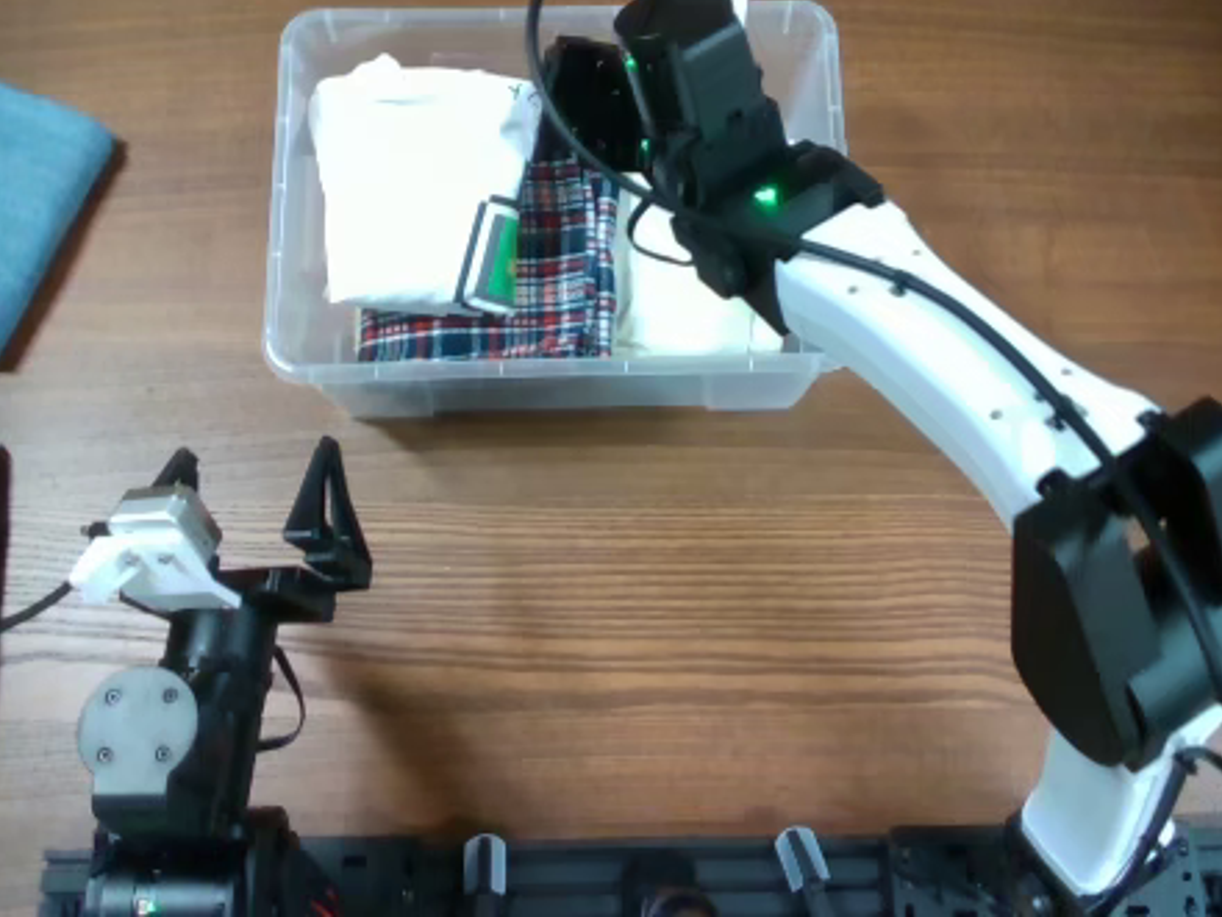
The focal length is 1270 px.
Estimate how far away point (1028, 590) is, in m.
0.477
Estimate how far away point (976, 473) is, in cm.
52.1
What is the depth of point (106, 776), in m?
0.581
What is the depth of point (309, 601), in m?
0.703
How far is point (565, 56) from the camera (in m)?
0.727
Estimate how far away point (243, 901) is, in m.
0.634
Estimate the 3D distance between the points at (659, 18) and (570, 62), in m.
0.121
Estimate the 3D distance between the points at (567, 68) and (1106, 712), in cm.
45.6
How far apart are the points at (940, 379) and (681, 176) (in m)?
0.205
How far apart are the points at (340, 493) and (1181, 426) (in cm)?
45.7
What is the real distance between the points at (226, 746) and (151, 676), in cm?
6.0
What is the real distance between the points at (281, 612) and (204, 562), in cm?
5.2
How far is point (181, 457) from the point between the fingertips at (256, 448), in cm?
4.9
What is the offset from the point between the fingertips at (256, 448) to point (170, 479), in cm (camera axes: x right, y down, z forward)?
-5.0, 1.8, -0.3
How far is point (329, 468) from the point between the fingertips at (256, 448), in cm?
5.7
